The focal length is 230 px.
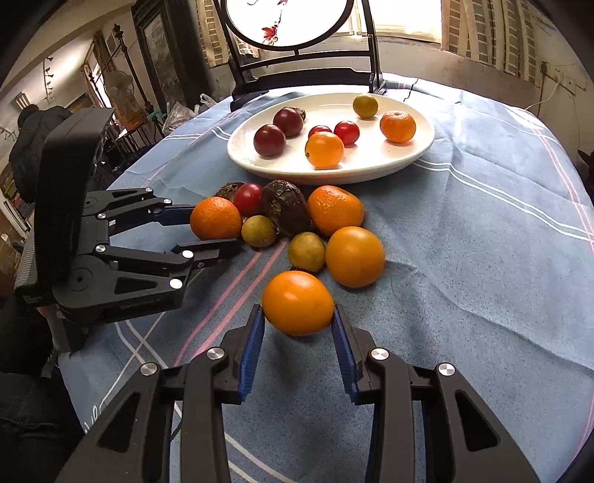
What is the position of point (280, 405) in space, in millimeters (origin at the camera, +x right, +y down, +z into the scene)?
(-11, 87, 110)

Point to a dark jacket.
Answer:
(33, 148)

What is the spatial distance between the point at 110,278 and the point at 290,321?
10.5 cm

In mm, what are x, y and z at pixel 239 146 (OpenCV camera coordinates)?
(-75, -136, 261)

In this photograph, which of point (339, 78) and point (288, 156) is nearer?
point (288, 156)

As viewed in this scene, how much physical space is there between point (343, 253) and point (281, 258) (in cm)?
5.7

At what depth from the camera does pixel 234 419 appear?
0.349 ft

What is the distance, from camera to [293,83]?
1.389 feet

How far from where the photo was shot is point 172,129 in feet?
3.19

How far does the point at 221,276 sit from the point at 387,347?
5.17 inches

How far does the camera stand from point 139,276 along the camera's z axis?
0.11 meters

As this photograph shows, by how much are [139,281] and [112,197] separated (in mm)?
105

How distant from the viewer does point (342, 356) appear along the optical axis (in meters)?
0.09

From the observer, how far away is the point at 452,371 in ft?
0.21

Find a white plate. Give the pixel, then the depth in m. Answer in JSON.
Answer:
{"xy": [378, 156], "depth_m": 0.223}

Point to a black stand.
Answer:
[297,33]

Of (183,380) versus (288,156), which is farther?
(288,156)

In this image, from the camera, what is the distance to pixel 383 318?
13.0 cm

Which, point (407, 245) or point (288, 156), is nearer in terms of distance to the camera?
point (407, 245)

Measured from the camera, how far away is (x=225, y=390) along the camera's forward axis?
6.4 cm
